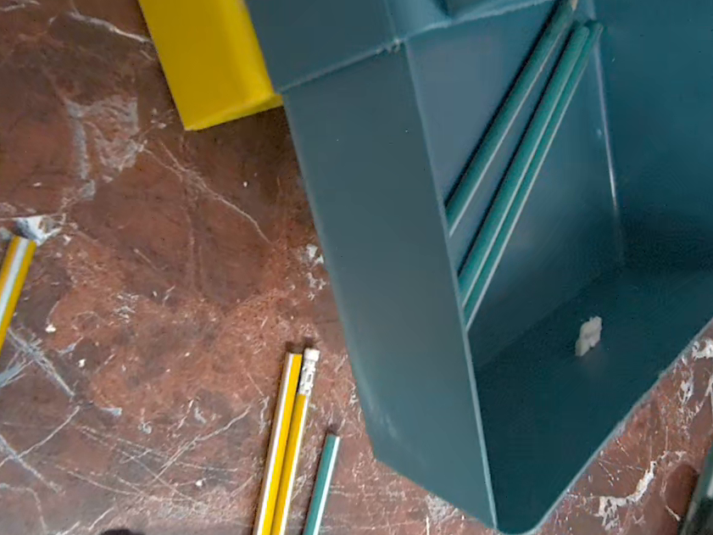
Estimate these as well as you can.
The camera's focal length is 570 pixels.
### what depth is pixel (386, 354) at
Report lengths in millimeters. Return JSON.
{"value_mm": 172}

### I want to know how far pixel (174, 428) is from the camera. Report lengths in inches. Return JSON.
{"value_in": 9.4}

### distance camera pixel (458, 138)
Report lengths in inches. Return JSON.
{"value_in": 8.6}

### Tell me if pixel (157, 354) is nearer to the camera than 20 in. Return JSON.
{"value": true}

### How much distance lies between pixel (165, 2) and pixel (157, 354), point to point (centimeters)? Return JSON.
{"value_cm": 12.2}

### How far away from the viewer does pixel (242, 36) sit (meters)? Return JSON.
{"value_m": 0.169}

